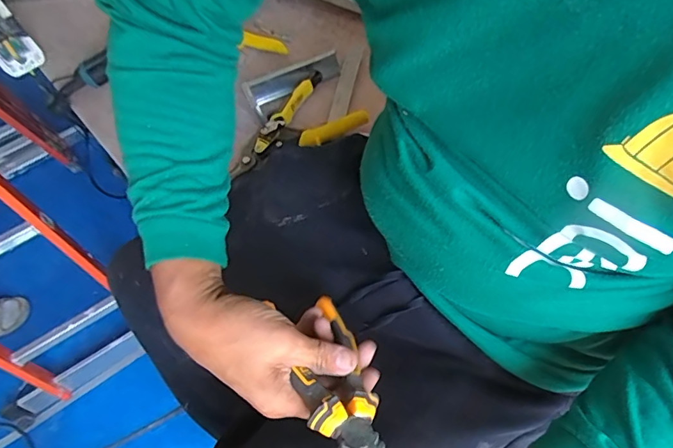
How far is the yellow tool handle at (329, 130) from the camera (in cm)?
69.2
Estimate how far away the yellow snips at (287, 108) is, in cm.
70.1
